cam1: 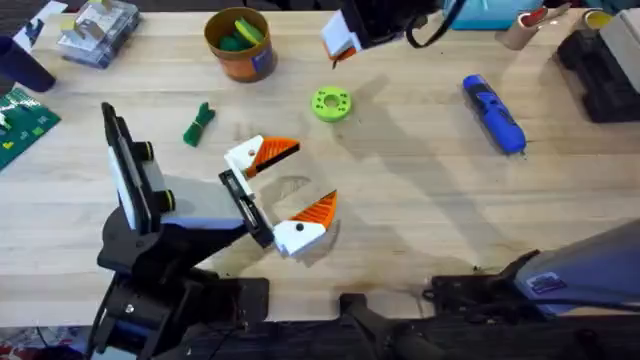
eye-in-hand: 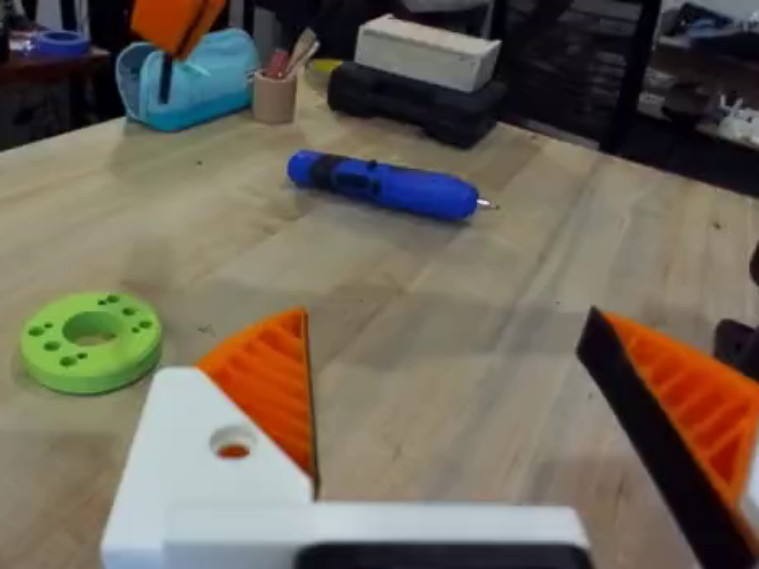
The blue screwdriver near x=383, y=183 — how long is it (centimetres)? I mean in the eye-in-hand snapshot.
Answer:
20.7 centimeters
